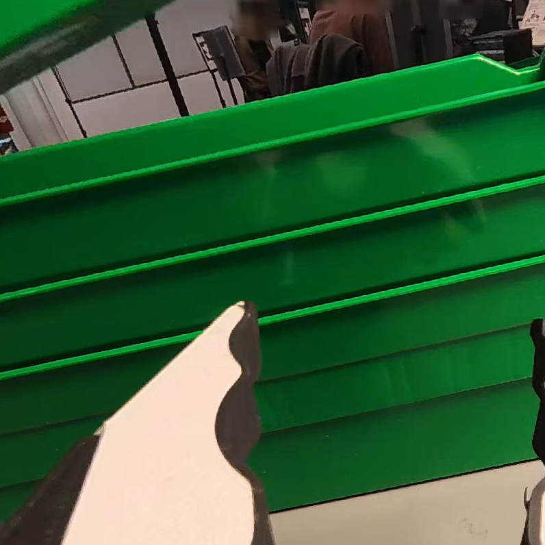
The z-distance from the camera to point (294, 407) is 20.5 cm.
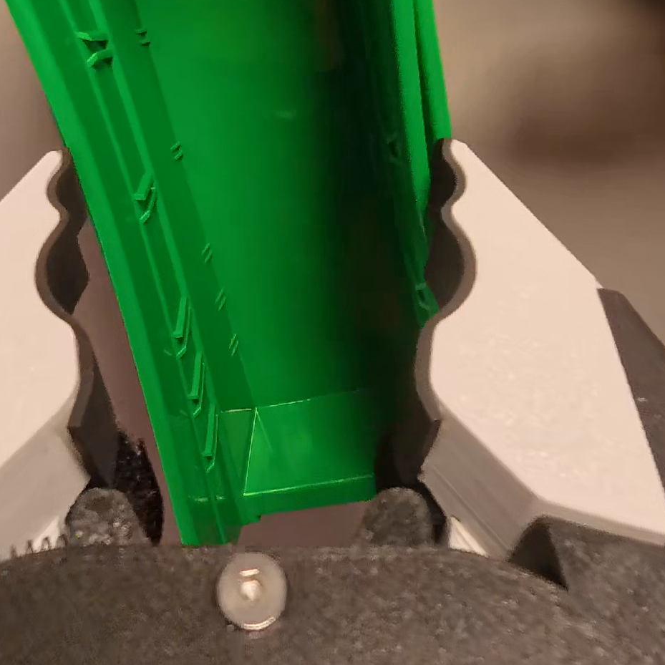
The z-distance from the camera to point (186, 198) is 20.4 cm.
